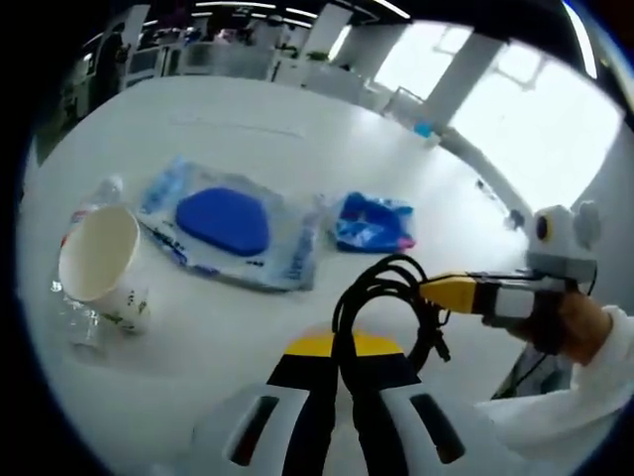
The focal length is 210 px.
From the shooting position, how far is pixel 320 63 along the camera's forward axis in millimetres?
1061

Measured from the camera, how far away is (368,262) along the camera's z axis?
254 mm

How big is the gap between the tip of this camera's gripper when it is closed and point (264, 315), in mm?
74

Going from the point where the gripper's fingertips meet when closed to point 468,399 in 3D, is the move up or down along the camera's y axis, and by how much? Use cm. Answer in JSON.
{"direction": "down", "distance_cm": 14.8}

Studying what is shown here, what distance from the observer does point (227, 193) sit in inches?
8.31

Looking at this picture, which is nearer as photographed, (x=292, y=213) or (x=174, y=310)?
(x=174, y=310)

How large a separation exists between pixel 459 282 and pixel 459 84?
2.991 meters

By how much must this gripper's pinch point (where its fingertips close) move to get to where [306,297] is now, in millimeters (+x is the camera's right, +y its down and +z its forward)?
(-27, -1, 69)

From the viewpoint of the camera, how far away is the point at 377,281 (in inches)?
6.34

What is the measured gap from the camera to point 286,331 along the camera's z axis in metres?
0.165

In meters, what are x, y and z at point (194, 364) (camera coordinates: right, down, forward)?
(-0.109, 0.091, 0.113)

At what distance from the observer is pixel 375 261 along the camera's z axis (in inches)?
10.27

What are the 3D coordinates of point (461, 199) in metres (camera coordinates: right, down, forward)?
(0.413, -0.149, 0.609)

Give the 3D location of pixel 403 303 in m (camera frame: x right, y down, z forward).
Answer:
(0.078, 0.071, 0.235)

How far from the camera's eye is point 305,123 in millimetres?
464

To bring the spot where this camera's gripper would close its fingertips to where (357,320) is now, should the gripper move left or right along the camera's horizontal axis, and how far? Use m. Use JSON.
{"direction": "right", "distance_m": 0.022}

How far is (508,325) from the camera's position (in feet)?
0.393

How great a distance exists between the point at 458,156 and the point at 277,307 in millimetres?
2571

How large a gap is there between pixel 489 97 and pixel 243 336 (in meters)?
2.850

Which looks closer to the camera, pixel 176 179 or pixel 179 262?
pixel 179 262

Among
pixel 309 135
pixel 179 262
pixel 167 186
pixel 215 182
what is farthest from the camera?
pixel 309 135

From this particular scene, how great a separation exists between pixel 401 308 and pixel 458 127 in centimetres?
266.3

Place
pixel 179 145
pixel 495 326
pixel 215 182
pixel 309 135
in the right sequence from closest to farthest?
pixel 495 326 < pixel 215 182 < pixel 179 145 < pixel 309 135

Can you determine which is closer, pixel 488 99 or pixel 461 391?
pixel 461 391

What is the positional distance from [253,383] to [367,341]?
0.103m

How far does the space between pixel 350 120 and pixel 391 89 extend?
3342 mm

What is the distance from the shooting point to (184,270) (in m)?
0.154
